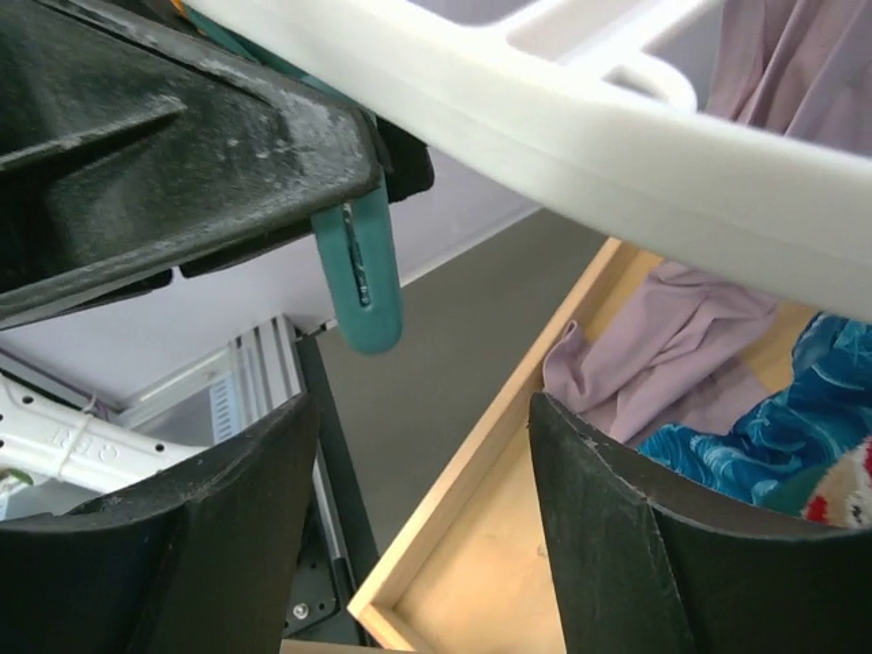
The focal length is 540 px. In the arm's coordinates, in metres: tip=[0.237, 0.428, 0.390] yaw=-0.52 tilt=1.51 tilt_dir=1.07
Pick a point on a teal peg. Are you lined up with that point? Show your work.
Teal peg: pixel (357, 279)
Spot straight below the gripper: (422, 404)
Offset right in the picture ≈ 0.003 m
Offset up in the picture ≈ 0.002 m
Picture right, in the arm's axes = (cos(yaw), sin(yaw)) = (cos(-0.52), sin(-0.52)) = (0.868, -0.497)
Picture up, in the arm's axes = (-sin(yaw), cos(yaw)) = (0.497, 0.868)
Move = offset right × picture right + offset up × picture up = 0.003 × (0.868, -0.497) + 0.002 × (0.497, 0.868) = (0.004, 0.000) m
Goal = tip + move = (0.237, 0.428) + (0.004, 0.000) = (0.241, 0.428) m
Length of the move = √(0.004² + 0.000²) = 0.004 m
Lined up (within 0.02 m)? 0.004 < 0.02, so yes
